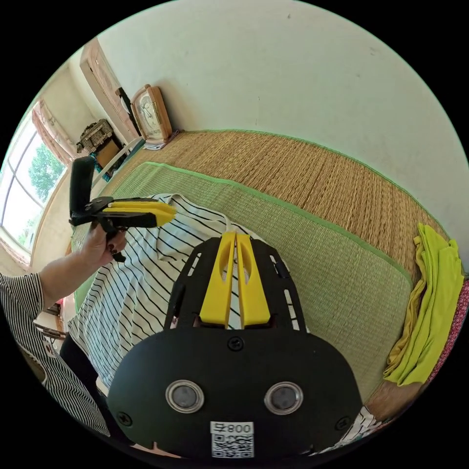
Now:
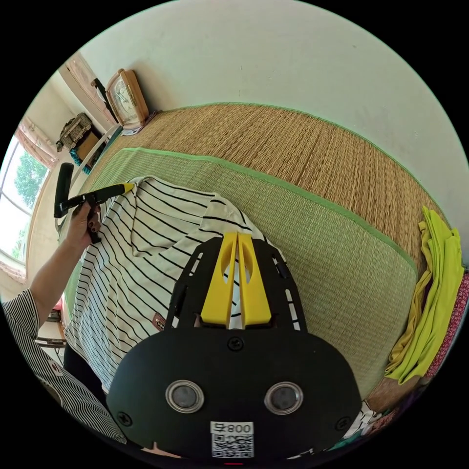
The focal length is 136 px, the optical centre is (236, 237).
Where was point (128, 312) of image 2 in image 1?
[146, 309]
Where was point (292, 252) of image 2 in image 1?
[297, 262]
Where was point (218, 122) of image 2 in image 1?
[237, 149]
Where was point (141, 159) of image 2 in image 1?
[166, 175]
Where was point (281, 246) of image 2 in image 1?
[288, 257]
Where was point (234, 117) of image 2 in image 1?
[251, 145]
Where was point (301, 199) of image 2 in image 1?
[305, 220]
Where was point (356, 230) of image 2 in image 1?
[351, 245]
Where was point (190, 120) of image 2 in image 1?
[212, 145]
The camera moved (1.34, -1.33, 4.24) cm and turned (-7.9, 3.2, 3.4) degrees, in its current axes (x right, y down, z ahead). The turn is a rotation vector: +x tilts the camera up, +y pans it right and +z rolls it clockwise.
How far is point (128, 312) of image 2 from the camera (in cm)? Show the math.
Match in image 1: (146, 309)
Lens distortion: too large to triangulate
Estimated depth ≈ 17.3 cm
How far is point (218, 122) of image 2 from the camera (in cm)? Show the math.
Match in image 1: (237, 149)
Lens distortion: too large to triangulate
Estimated depth ≈ 27.2 cm
